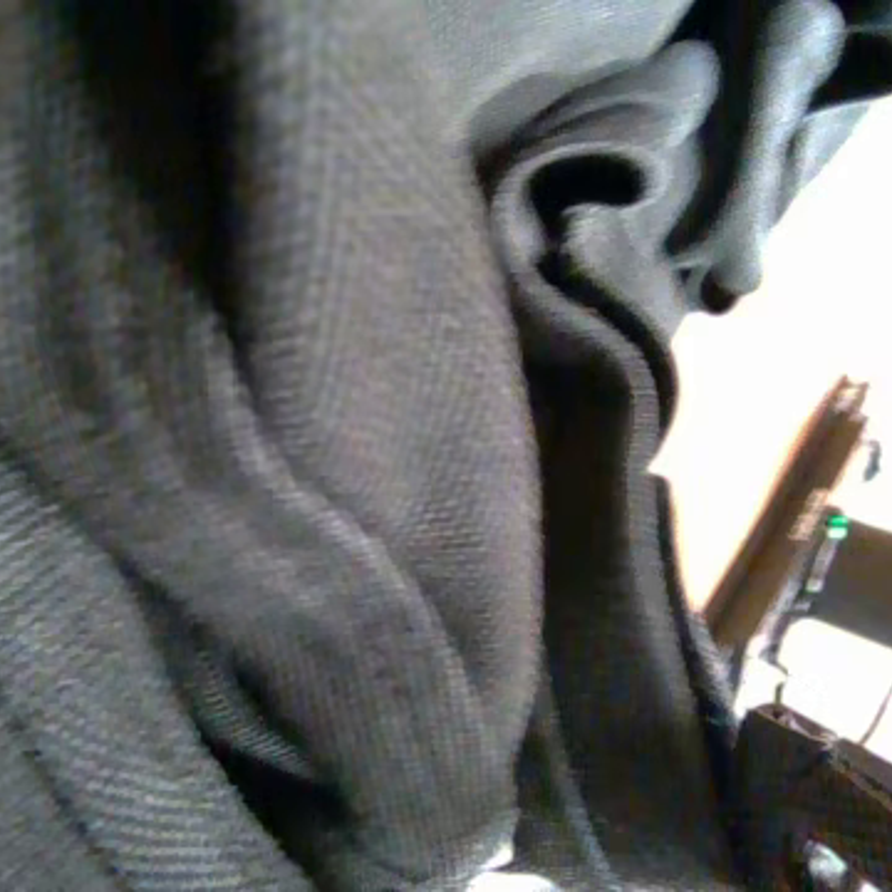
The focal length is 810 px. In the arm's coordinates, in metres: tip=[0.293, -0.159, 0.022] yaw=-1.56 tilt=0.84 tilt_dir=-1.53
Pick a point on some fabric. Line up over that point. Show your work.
Fabric: at (117, 318)
Where the gripper would land: (347, 732)
Offset right in the image ≈ -0.021 m
Offset up in the image ≈ 0.054 m
Image right, in the arm's axes = (cos(yaw), sin(yaw)) = (cos(-1.56), sin(-1.56)) = (0.011, -1.000)
Image up, in the arm's axes = (-sin(yaw), cos(yaw)) = (1.000, 0.011)
Move = offset right × image right + offset up × image up = -0.021 × (0.011, -1.000) + 0.054 × (1.000, 0.011) = (0.054, 0.022) m
Goal = tip + move = (0.293, -0.159) + (0.054, 0.022) = (0.347, -0.137) m
Distance to move = √(0.054² + 0.022²) = 0.058 m
Lined up before moving (within 0.02 m)? 0.058 ≥ 0.02, so no
